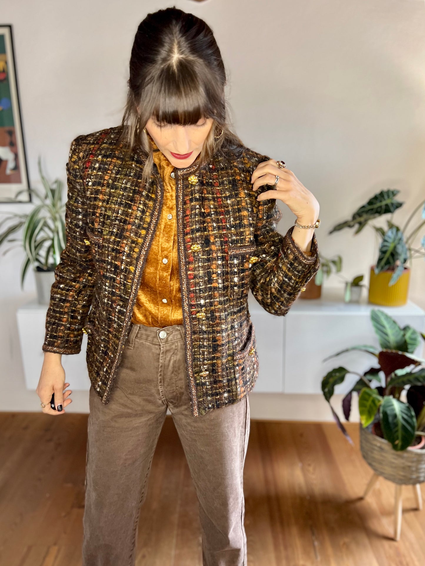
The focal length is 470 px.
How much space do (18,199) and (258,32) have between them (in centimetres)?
144

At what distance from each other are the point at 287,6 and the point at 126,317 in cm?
181

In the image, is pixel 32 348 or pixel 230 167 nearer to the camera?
pixel 230 167

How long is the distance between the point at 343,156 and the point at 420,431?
4.28ft

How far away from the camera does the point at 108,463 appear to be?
3.65ft

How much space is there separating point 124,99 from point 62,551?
194cm

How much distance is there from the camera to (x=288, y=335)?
2.26 meters

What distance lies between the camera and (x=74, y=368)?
2.38 meters

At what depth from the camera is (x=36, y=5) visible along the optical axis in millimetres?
2205

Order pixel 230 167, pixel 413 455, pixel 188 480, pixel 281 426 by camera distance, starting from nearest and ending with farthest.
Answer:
pixel 230 167 → pixel 413 455 → pixel 188 480 → pixel 281 426

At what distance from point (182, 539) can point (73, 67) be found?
214 cm

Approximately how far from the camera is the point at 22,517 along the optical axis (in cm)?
192

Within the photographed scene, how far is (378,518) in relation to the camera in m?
1.92

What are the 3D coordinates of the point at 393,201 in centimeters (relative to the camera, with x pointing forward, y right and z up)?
(203, 78, 35)

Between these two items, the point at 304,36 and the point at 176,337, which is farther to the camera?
the point at 304,36

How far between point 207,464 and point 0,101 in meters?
2.06

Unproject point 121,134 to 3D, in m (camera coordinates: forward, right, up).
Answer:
(1.07, -0.20, 0.34)

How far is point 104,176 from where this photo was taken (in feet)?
3.48

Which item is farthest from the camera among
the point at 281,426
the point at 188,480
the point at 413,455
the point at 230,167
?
the point at 281,426

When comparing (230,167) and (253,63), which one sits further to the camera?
(253,63)

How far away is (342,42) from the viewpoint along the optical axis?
218cm

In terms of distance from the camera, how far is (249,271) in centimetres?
110

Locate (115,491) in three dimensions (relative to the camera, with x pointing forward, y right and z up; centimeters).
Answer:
(112, -23, -50)
